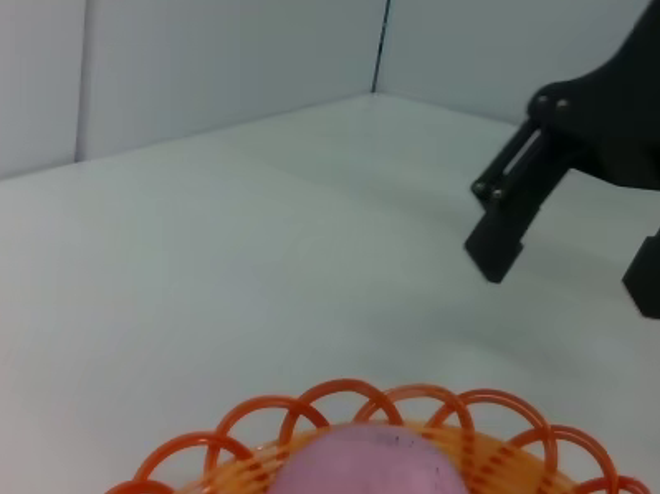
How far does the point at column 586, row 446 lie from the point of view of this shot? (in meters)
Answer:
0.345 m from the camera.
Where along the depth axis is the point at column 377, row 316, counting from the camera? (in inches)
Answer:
That's 18.8 in.
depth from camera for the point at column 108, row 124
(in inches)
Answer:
That's 24.6 in.
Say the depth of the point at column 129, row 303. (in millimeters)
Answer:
Roughly 454 mm.
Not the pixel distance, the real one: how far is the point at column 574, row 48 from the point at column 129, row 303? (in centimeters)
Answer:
About 51.2 cm apart.
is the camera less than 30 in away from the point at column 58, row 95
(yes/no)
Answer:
yes
